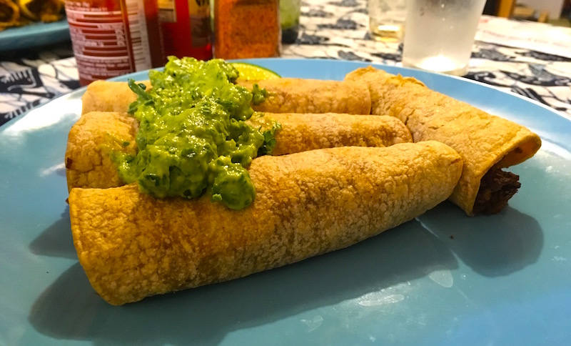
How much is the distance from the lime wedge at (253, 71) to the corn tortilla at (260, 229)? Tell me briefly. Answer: About 14.8 centimeters.
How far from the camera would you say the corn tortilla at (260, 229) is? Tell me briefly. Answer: 22.4 centimeters or so.
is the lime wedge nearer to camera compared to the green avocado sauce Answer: no
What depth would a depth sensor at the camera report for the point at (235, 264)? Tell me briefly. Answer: Its depth is about 22.3 centimeters.
